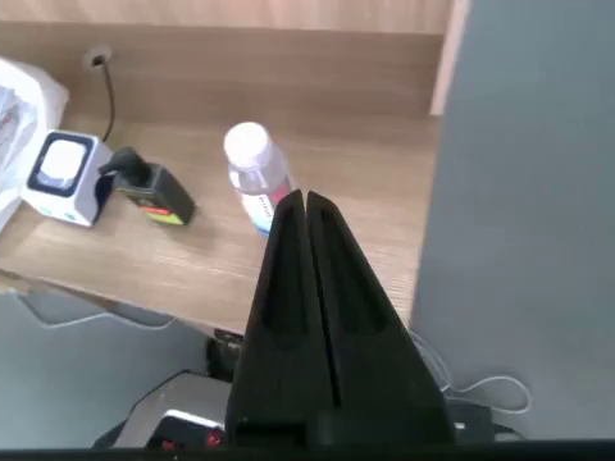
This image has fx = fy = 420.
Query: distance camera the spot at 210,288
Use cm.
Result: roughly 51.1 cm
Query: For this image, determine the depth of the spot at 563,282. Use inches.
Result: roughly 46.4 in
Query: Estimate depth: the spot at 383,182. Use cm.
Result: roughly 54.5 cm
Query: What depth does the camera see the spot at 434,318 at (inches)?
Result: roughly 45.7 in
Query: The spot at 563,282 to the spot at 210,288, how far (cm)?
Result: roughly 104.0 cm
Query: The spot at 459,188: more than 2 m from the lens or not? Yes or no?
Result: no
